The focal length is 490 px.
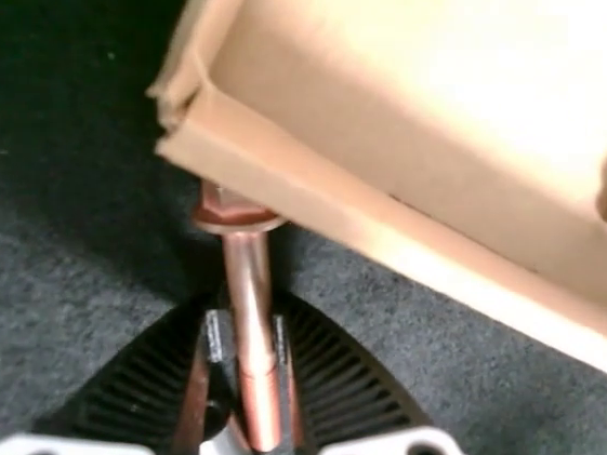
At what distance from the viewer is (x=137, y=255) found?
0.113 metres

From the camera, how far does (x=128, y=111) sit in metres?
0.102

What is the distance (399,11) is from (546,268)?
0.077m

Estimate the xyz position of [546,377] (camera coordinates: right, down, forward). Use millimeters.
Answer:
(69, 42, 142)

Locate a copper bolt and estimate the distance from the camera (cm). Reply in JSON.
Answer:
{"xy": [246, 306], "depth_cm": 10.8}

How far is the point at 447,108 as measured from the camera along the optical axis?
0.113 meters

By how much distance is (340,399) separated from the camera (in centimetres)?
8.7

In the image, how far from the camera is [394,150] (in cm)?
11.5

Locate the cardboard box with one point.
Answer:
(410, 224)

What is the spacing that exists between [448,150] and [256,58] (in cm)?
4.9

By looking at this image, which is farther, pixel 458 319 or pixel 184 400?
pixel 458 319

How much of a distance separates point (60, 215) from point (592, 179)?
0.126 metres

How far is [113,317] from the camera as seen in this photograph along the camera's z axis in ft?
0.381

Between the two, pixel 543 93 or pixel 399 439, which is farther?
pixel 543 93

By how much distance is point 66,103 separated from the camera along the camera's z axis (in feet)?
0.325

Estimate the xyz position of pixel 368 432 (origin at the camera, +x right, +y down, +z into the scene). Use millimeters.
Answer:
(10, 33, 80)

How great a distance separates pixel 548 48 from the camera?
11.2cm

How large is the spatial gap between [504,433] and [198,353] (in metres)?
0.101
